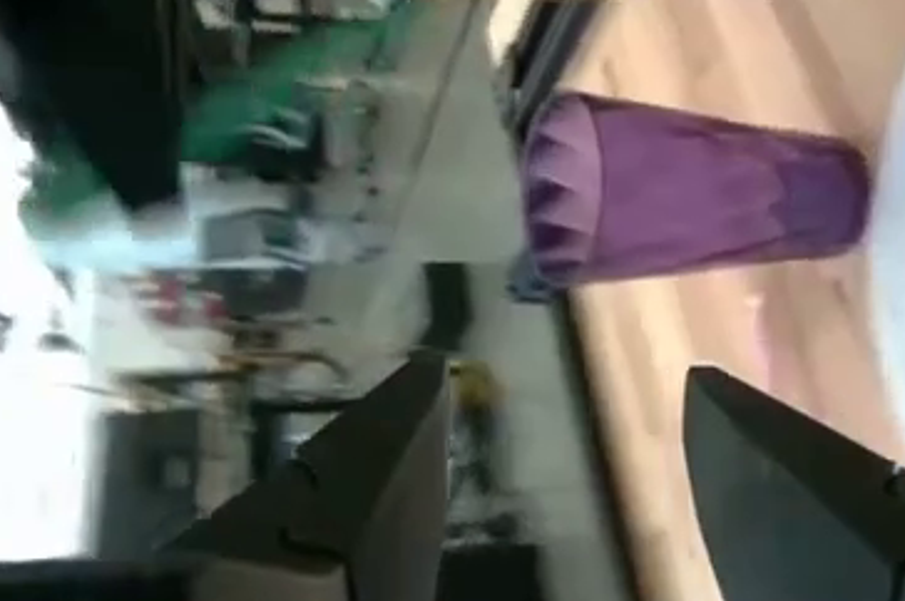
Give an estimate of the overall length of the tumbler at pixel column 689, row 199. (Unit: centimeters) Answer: Roughly 16.8 centimeters
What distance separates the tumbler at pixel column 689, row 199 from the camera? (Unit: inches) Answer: Roughly 13.7 inches
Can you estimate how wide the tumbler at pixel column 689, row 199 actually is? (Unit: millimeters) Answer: Roughly 72 millimeters
